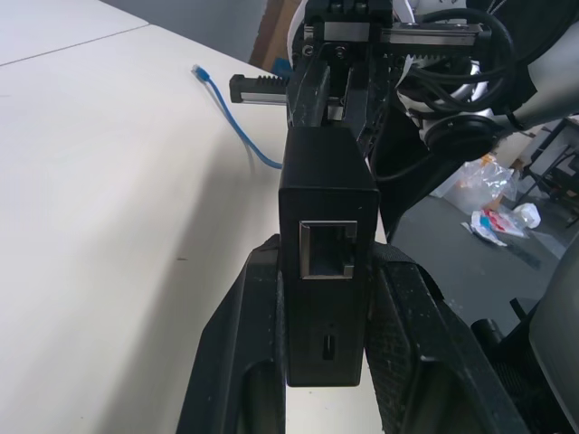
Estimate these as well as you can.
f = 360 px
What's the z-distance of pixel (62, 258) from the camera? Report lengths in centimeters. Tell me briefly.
Pixel (62, 258) lies at roughly 19.4 cm from the camera.
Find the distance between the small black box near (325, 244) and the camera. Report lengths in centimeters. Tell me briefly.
The camera is separated from the small black box near (325, 244) by 7.6 cm.
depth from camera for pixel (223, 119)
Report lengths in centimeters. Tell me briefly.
Pixel (223, 119) appears at a camera distance of 39.7 cm.
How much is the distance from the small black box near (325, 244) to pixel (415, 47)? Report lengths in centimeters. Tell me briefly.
The real-world distance between the small black box near (325, 244) and pixel (415, 47) is approximately 12.5 cm.
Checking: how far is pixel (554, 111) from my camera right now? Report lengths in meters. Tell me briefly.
The distance from the camera to pixel (554, 111) is 0.285 m.
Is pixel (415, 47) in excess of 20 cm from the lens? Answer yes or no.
No
